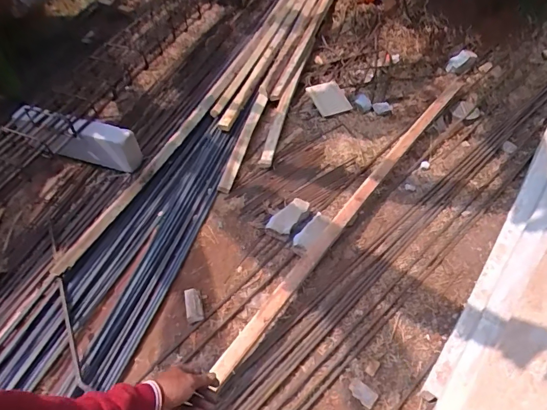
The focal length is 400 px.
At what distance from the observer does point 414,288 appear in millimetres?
1585

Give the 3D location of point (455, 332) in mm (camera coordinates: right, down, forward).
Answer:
(640, 448, 1410)

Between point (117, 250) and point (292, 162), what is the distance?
907 mm

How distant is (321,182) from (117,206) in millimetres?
926

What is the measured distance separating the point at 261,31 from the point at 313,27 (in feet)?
1.236

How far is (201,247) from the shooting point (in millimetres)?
1716

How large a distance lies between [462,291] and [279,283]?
71.8 cm

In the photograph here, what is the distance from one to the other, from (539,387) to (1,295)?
175.3cm

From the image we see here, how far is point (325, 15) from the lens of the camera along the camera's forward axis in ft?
7.769

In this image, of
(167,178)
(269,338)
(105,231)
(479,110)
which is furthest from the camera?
(479,110)

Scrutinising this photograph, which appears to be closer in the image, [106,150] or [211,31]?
[106,150]

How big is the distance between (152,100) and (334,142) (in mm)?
975

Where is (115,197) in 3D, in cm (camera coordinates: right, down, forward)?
(-69.2, -3.5, 175.7)

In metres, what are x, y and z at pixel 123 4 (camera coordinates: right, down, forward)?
(-0.766, -1.027, 2.057)

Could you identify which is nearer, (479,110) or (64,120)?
(64,120)

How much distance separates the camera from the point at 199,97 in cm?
201.3

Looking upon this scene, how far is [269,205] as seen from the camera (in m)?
1.839

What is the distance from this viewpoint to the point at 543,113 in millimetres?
2129

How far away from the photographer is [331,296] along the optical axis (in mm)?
1582

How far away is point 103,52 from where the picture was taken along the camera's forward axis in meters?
1.943

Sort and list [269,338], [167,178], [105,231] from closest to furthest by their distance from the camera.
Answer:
[269,338] < [105,231] < [167,178]

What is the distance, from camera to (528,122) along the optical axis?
211.9 centimetres
